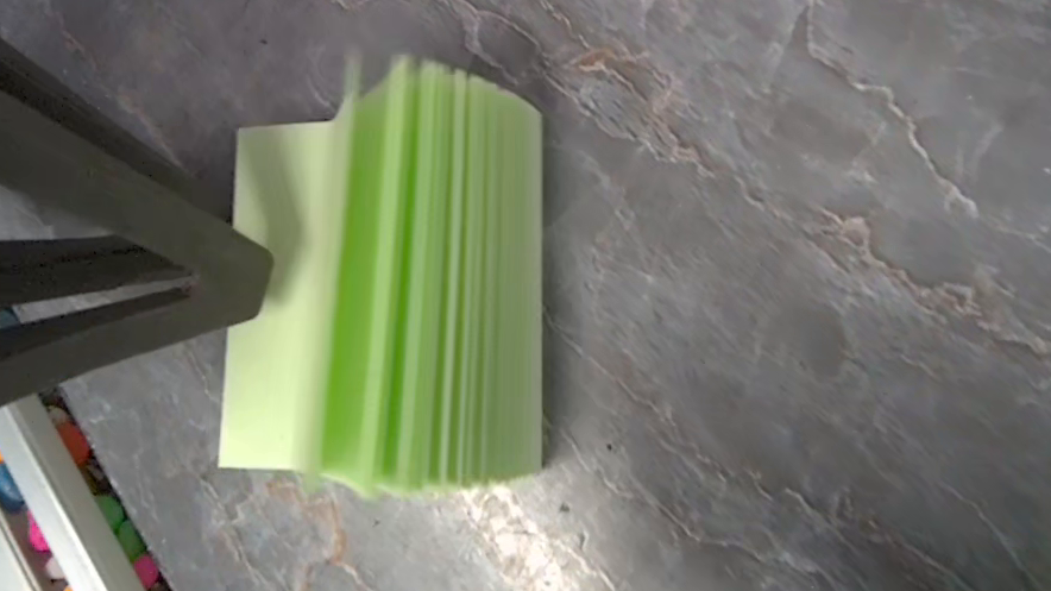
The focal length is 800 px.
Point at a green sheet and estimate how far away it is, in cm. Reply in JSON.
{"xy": [385, 362], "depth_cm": 15.2}
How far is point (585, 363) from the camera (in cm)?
17.7
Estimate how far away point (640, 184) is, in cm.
18.0
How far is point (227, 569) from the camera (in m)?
0.193
